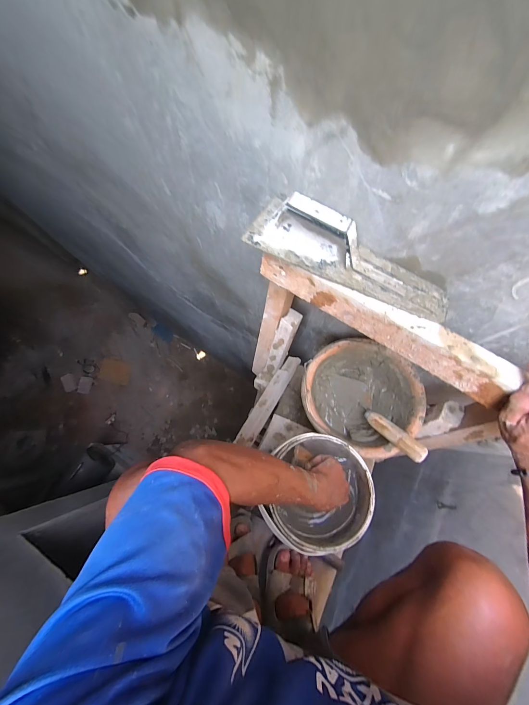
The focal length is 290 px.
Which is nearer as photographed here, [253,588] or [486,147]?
[486,147]

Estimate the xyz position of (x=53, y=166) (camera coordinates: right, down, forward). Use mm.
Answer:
(-699, -618, 945)

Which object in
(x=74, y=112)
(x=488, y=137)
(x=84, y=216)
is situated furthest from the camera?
(x=84, y=216)

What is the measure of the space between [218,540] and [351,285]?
0.341m

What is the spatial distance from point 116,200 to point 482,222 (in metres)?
0.966

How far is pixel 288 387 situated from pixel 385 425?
0.955ft

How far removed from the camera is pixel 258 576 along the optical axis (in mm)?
605

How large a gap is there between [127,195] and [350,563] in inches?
66.66

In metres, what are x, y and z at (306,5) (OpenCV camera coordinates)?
(0.034, -0.286, 0.235)

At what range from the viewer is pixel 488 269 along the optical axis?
1.130 feet

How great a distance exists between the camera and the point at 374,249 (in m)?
0.421

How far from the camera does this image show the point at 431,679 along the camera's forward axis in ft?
1.056

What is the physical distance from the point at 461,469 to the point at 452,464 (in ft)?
0.185

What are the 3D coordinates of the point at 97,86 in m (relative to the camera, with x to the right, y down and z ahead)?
(-0.283, -0.451, 0.483)

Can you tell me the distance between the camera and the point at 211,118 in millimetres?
391

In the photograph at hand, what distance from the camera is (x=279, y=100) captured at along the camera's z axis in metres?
0.317

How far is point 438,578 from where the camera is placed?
34.8 centimetres

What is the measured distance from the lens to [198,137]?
0.438 m

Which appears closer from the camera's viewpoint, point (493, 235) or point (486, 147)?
point (486, 147)

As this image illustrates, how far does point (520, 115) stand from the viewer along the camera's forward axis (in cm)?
21.9

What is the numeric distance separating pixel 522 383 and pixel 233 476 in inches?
14.69

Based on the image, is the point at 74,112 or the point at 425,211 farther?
the point at 74,112

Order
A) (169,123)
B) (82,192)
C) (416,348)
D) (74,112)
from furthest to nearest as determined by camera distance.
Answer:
(82,192) > (74,112) > (169,123) > (416,348)
